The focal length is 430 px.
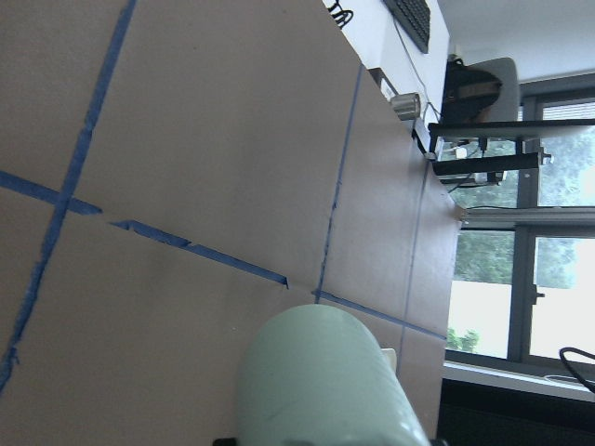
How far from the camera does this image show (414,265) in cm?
100.2

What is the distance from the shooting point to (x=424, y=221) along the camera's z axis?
106.6 centimetres

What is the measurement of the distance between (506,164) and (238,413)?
3.704ft

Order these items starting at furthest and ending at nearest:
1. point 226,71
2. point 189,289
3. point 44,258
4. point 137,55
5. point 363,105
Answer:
point 363,105
point 226,71
point 189,289
point 137,55
point 44,258

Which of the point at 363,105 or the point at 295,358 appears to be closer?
the point at 295,358

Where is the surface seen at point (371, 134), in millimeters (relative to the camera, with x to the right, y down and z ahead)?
(133, -165, 782)

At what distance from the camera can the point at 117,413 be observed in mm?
357

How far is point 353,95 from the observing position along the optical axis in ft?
2.362

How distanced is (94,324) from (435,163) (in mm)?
1001

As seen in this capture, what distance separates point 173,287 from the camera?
0.405m

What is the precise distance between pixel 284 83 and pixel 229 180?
16.6 cm

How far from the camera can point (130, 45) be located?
1.185ft

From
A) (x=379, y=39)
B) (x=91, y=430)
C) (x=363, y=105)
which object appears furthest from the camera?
(x=379, y=39)

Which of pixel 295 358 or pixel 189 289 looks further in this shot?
pixel 189 289

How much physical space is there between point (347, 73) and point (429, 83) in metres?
0.854

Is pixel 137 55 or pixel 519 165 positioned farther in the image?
pixel 519 165

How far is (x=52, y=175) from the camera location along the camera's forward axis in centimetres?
31.0

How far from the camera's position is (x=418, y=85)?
4.409 feet

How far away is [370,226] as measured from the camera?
789 mm

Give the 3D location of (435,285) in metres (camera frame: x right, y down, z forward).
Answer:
(0.368, 0.161, 1.158)

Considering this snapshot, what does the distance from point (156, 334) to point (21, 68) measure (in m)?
0.235

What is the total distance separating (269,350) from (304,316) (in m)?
0.022

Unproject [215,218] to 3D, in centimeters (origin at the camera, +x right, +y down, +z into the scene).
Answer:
(-8.6, -0.7, 45.0)
